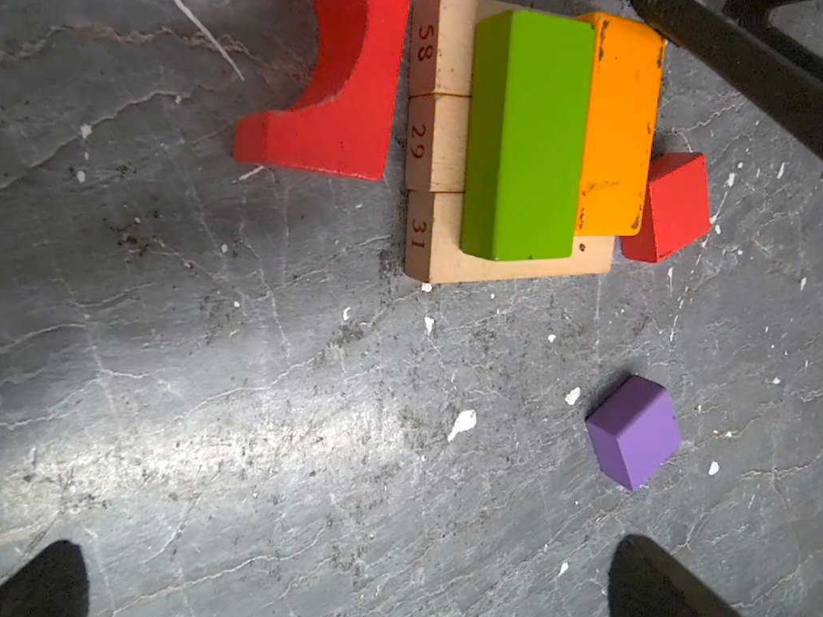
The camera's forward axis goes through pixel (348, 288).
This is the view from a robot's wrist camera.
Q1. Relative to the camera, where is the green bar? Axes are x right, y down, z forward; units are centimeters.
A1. (4.6, -5.3, 13.8)

